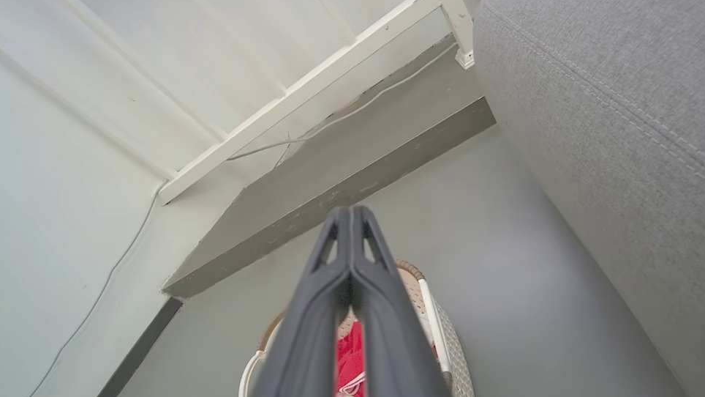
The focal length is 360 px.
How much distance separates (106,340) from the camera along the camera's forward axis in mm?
921

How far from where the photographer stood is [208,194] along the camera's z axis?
1.04 meters

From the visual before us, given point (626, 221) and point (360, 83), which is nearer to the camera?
point (626, 221)

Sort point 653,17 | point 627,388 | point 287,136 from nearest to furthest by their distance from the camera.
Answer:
point 653,17, point 627,388, point 287,136

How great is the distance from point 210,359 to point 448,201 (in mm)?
634

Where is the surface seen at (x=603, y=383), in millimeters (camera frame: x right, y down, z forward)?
(270, 199, 389)

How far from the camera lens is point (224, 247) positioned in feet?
3.06

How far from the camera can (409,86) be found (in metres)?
0.89

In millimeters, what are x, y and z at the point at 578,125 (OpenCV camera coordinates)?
(163, -53, 260)

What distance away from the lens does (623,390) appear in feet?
1.23

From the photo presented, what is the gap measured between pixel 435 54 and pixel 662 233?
812 mm

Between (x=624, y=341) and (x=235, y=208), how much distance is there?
36.75 inches

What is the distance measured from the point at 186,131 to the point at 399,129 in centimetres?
59.7

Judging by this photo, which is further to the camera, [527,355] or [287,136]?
[287,136]

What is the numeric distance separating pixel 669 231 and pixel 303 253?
71.9 cm

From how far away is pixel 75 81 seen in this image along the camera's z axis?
0.79 metres

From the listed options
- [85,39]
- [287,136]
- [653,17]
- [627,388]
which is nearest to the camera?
[653,17]

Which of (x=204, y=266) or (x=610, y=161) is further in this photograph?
(x=204, y=266)

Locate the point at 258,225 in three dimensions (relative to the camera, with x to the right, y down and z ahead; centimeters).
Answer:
(-23.6, 6.9, 89.7)

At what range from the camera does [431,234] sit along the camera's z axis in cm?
65.3

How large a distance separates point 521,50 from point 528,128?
71 millimetres

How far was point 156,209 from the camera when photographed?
95.0 centimetres

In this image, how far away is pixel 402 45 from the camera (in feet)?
3.19
